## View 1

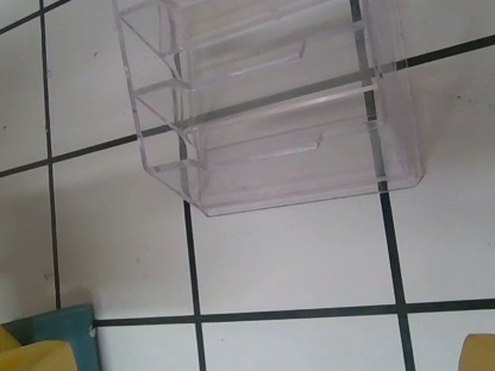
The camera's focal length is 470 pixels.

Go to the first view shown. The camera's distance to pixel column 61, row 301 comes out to 28.0 centimetres.
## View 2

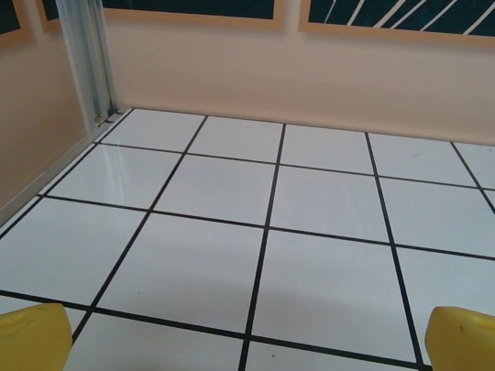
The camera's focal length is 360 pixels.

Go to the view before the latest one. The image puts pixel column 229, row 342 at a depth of 22.4 centimetres.
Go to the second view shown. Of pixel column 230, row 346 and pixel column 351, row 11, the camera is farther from pixel column 351, row 11.
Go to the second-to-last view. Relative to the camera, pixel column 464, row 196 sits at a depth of 18.0 centimetres.
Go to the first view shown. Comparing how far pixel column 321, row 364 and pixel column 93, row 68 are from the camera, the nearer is pixel column 321, row 364.
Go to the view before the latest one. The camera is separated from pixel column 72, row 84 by 29.0 centimetres.
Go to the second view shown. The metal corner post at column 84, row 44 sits 44.9 centimetres from the camera.
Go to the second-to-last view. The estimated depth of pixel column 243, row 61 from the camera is 23.2 centimetres.
